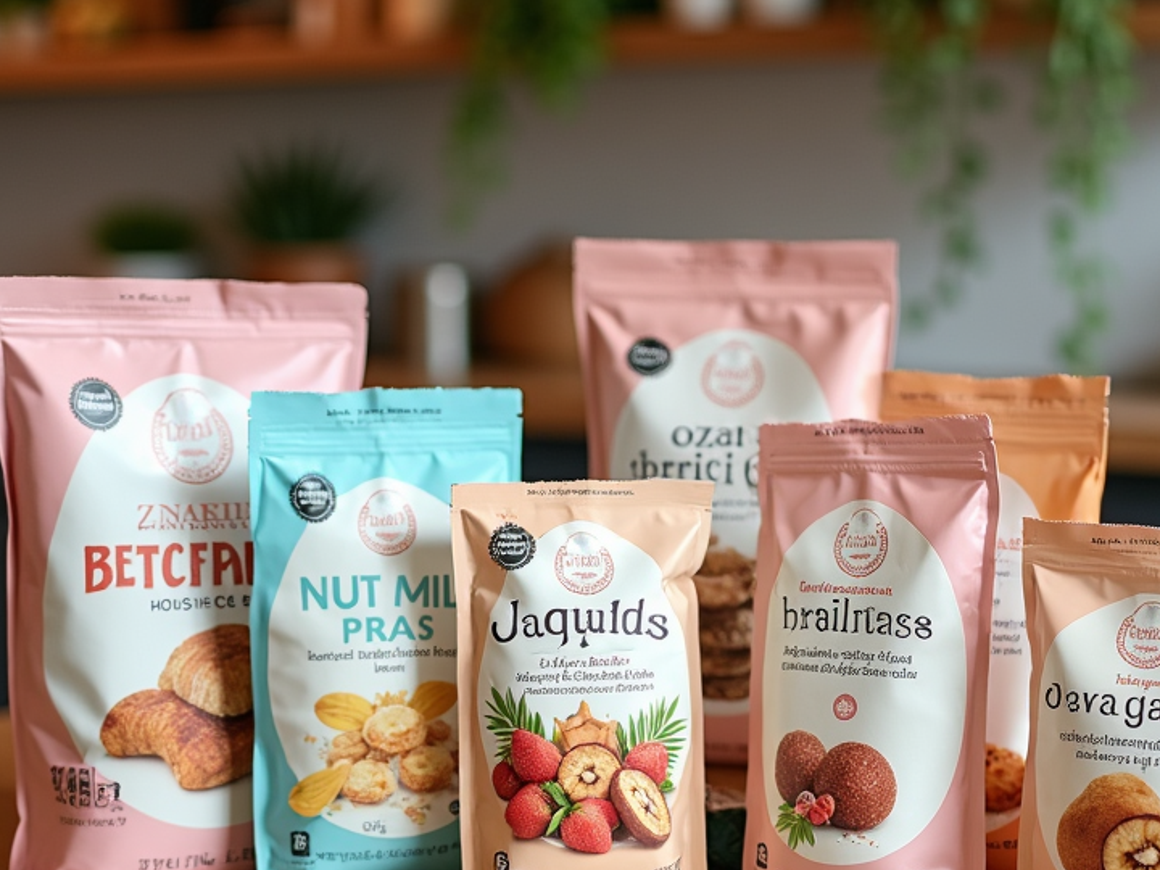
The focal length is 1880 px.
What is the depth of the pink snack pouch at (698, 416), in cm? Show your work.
Endpoints: (734, 241), (734, 761)
Real span ~ 27.6 cm
Span in the image = 761 - 241 = 520 px
Distance from the camera = focal length * real span / span in the image = 1880 * 27.6 / 520 = 99.8 cm
